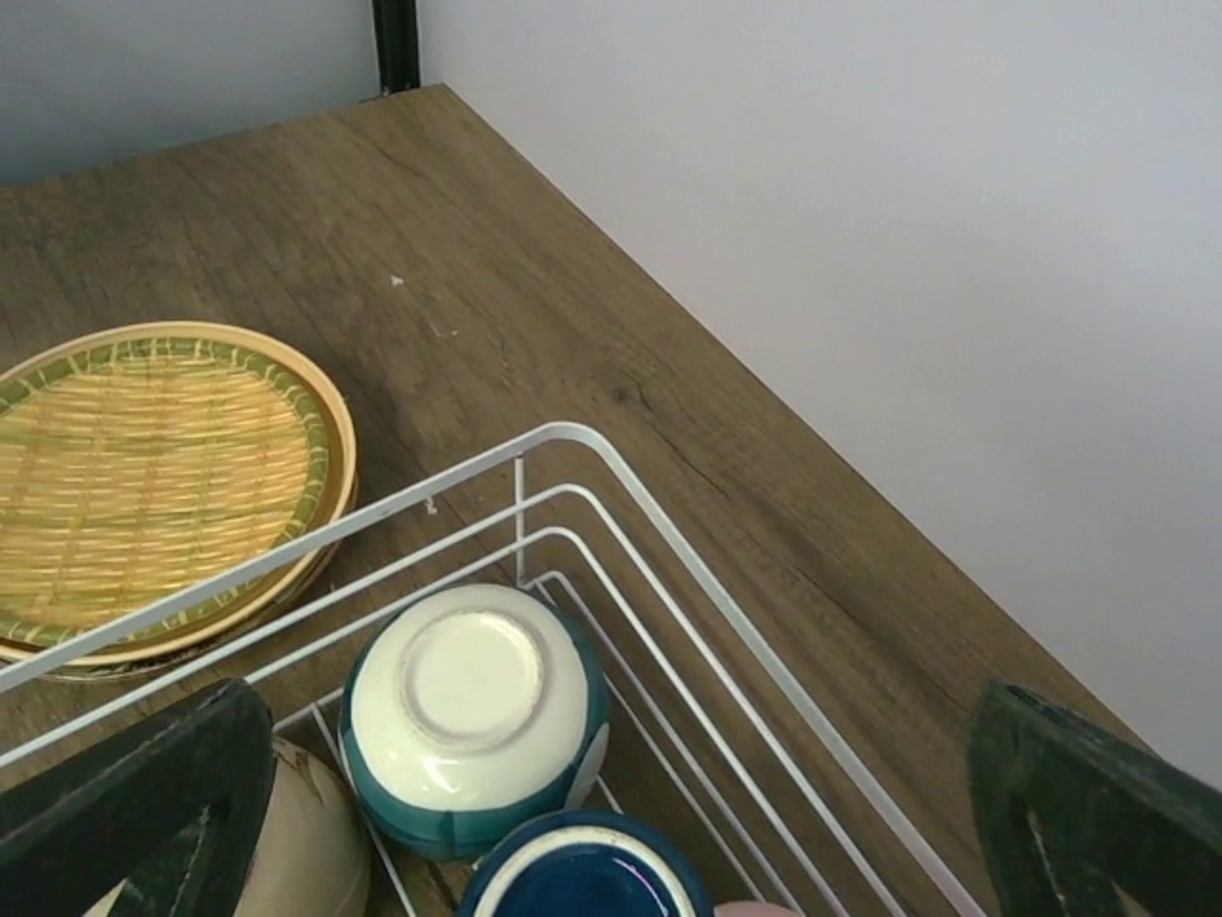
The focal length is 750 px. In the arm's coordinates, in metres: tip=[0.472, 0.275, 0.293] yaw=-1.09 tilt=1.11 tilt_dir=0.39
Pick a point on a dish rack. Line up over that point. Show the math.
Dish rack: pixel (569, 568)
Spot straight below the gripper: (521, 904)
Offset right in the image ≈ 0.020 m
Offset up in the image ≈ 0.175 m
Image right, in the arm's axes = (cos(yaw), sin(yaw)) = (cos(-1.09), sin(-1.09)) = (0.462, -0.887)
Image up, in the arm's axes = (-sin(yaw), cos(yaw)) = (0.887, 0.462)
Move = offset right × image right + offset up × image up = 0.020 × (0.462, -0.887) + 0.175 × (0.887, 0.462) = (0.164, 0.063) m
Target = tip + move = (0.472, 0.275) + (0.164, 0.063) = (0.636, 0.338) m
Distance to move = √(0.164² + 0.063²) = 0.176 m
Already lined up (within 0.02 m)? 0.176 ≥ 0.02, so no
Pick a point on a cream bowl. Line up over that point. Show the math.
Cream bowl: pixel (472, 717)
Spot straight below the gripper: (521, 904)
Offset right in the image ≈ -0.022 m
Offset up in the image ≈ 0.064 m
Image right, in the arm's axes = (cos(yaw), sin(yaw)) = (cos(-1.09), sin(-1.09)) = (0.462, -0.887)
Image up, in the arm's axes = (-sin(yaw), cos(yaw)) = (0.887, 0.462)
Move = offset right × image right + offset up × image up = -0.022 × (0.462, -0.887) + 0.064 × (0.887, 0.462) = (0.047, 0.049) m
Target = tip + move = (0.472, 0.275) + (0.047, 0.049) = (0.519, 0.324) m
Distance to move = √(0.047² + 0.049²) = 0.068 m
Already lined up (within 0.02 m)? 0.068 ≥ 0.02, so no
